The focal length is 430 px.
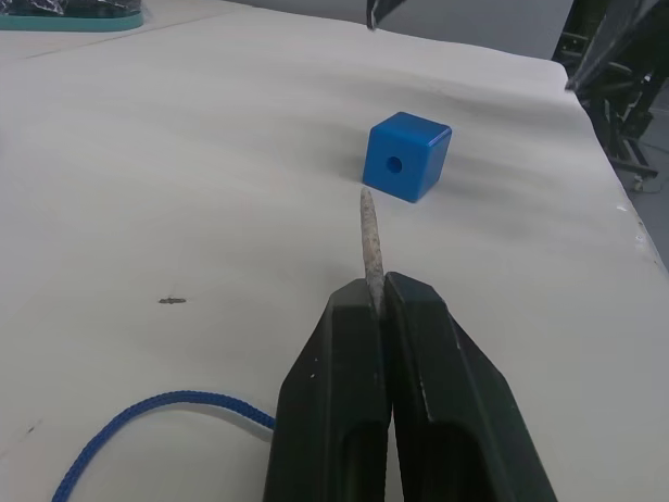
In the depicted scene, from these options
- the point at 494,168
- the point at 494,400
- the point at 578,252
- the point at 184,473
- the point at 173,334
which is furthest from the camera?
the point at 494,168

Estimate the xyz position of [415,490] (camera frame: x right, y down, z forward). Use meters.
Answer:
(0.012, 0.036, 0.064)

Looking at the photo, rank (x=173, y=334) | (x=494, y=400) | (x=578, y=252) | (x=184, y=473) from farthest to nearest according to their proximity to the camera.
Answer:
(x=578, y=252) > (x=173, y=334) > (x=184, y=473) > (x=494, y=400)

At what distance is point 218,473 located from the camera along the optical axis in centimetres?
9.2

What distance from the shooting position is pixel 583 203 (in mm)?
213

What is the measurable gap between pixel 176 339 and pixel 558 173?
0.223m

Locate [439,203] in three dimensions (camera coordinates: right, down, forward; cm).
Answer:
(4.8, -2.2, 19.8)

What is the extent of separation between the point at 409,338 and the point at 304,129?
19.7 cm

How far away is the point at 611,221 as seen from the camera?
0.201 metres

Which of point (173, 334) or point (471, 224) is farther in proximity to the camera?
point (471, 224)

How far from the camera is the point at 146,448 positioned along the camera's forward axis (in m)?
0.094

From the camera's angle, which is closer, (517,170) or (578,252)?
(578,252)

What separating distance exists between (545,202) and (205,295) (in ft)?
0.549

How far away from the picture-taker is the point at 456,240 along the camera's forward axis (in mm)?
174

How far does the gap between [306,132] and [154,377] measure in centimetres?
17.1

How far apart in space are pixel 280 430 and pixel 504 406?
33 millimetres

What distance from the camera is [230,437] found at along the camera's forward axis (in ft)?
0.321

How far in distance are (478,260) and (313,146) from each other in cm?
11.1

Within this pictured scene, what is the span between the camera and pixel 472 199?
0.670 ft

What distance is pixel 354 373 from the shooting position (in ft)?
0.210

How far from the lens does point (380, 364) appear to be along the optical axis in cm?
6.5

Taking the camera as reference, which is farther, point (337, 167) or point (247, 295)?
point (337, 167)

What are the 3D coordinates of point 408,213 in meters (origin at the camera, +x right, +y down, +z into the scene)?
(0.032, -0.016, 0.187)
